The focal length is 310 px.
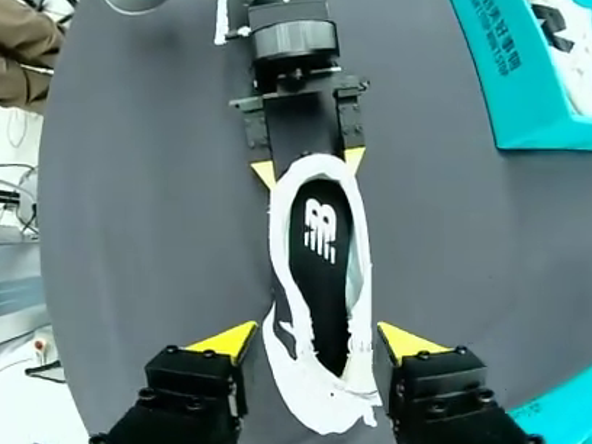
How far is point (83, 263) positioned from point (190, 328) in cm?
17.4

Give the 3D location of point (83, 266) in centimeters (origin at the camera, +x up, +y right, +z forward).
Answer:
(-6.0, -28.5, 33.2)

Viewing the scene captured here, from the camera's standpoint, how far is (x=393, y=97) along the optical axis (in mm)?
331

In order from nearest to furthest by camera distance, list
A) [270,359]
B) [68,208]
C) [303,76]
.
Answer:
[303,76], [270,359], [68,208]

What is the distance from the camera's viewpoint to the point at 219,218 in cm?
33.0

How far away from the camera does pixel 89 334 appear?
329mm

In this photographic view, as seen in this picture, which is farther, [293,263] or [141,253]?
[141,253]

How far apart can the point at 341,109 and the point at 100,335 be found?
40.5cm

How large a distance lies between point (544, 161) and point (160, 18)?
1.968ft

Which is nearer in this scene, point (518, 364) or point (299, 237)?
point (299, 237)

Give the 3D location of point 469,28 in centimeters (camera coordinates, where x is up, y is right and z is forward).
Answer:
(27.5, 24.1, 31.5)

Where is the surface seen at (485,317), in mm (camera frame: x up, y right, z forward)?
(-124, 238, 320)

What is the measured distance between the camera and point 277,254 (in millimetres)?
256

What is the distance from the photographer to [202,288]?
0.328m

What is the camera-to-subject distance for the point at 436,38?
33.3 centimetres

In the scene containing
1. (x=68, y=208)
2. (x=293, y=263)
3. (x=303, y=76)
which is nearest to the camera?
(x=303, y=76)

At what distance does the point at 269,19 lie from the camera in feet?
0.687

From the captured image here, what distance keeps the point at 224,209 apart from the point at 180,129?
0.369ft

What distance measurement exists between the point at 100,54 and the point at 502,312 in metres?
0.682

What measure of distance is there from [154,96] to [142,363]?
340mm

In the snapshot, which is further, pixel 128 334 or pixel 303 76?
pixel 128 334

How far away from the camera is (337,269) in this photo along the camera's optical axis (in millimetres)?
283

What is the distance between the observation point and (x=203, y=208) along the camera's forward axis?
0.331m
